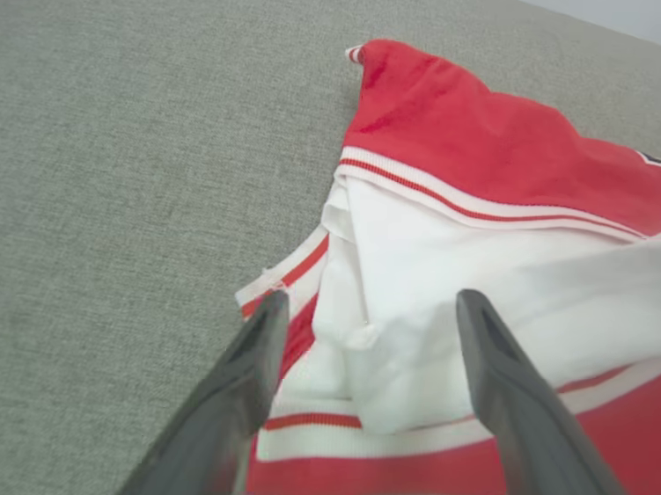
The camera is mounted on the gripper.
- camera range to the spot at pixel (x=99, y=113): 7.3 in
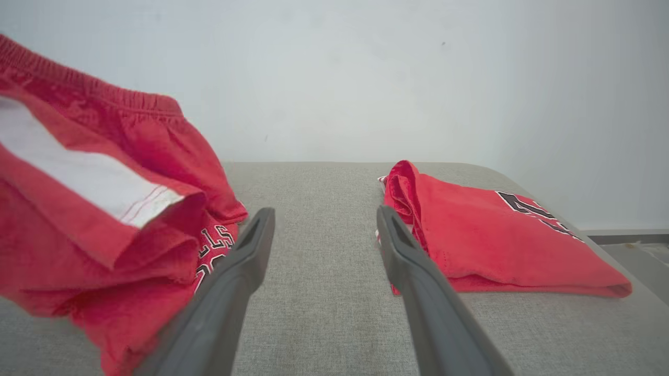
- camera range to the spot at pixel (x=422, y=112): 22.7 in
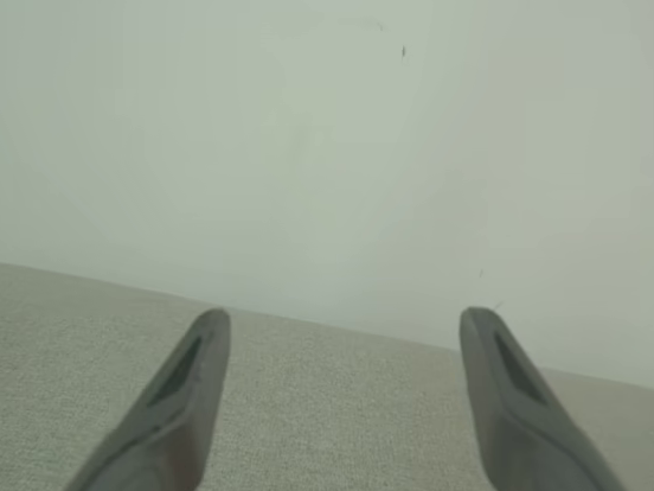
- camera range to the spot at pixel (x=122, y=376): 13.7 in
